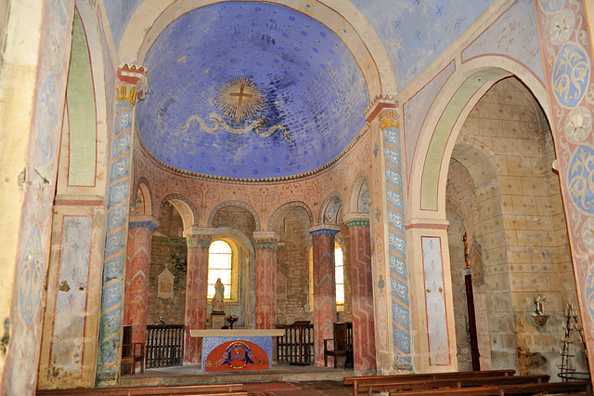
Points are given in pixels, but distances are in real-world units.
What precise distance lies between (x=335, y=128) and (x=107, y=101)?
7.89 meters

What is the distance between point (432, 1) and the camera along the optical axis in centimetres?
956

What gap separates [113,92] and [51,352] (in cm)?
450

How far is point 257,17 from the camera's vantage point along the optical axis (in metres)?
13.0

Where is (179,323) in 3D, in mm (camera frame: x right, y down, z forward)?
(-4161, 4424, 18156)

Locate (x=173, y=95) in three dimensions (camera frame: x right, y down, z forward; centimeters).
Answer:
(-360, -298, 1489)

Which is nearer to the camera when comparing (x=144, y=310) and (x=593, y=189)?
(x=593, y=189)

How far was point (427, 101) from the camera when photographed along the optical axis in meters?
10.0

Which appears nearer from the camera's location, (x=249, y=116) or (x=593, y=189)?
(x=593, y=189)

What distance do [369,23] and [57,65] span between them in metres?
8.12

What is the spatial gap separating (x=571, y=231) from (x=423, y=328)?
178 inches

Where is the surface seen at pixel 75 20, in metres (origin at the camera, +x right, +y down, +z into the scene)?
(-3.03, -2.42, 7.01)

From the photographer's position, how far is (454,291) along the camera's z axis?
1496 centimetres

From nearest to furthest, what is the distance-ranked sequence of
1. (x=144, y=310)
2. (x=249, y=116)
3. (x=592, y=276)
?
(x=592, y=276), (x=144, y=310), (x=249, y=116)

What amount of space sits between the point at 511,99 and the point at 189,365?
11.4 meters

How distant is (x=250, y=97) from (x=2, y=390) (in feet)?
43.5

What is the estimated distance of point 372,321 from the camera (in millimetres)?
13211

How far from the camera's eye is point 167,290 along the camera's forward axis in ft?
59.6

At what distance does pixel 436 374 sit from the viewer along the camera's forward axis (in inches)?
284

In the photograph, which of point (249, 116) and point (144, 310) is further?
point (249, 116)

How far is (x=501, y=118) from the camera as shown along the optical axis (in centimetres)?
1305

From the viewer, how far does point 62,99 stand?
500 cm

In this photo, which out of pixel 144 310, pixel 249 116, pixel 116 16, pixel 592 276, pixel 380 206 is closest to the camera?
pixel 592 276
